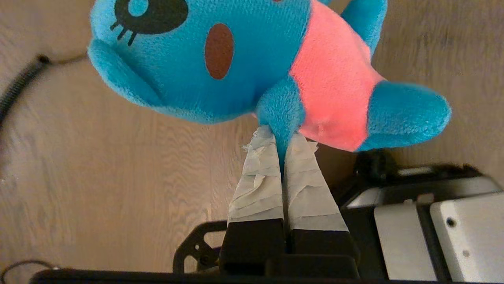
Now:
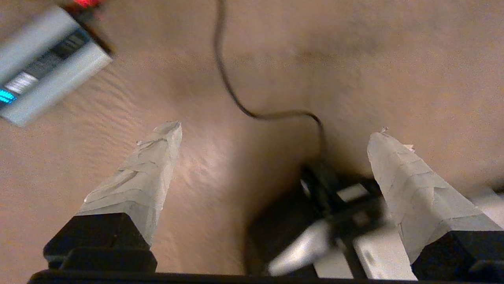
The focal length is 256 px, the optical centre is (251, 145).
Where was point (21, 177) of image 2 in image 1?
[105, 110]
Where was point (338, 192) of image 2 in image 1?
[399, 170]
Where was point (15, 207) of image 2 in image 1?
[93, 137]
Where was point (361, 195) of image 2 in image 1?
[427, 176]
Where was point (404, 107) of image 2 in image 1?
[491, 114]
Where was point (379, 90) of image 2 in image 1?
[456, 89]
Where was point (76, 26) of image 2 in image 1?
out of view
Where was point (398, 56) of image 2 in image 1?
[481, 52]
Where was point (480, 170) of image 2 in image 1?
out of view
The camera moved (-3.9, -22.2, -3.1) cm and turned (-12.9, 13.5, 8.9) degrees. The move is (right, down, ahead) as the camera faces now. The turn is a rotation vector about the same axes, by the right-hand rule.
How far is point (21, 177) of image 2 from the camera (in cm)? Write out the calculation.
Match in image 1: (105, 110)
Lens distortion: small
Without the rotation = (105, 110) rotated by (12.9, -13.5, -8.9) degrees = (-11, 70)
Disparity in y = 70 - 177 = -107 px
Pixels from centre = 70 - 145 = -75 px
Depth = (focal length × move down - pixels from centre × move ahead) / disparity = (256 × (-22.2) - (-75) × (-3.1)) / (-107) = (-5683.2 - 232.5) / (-107) = -5915.7 / (-107) = 55.3 cm
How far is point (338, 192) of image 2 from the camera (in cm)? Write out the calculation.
Match in image 1: (399, 170)
Lens distortion: small
Without the rotation = (399, 170) rotated by (12.9, -13.5, -8.9) degrees = (326, 96)
Disparity in y = 96 - 192 = -96 px
Pixels from centre = 96 - 145 = -49 px
Depth = (focal length × move down - pixels from centre × move ahead) / disparity = (256 × (-22.2) - (-49) × (-3.1)) / (-96) = (-5683.2 - 151.9) / (-96) = -5835.1 / (-96) = 60.8 cm
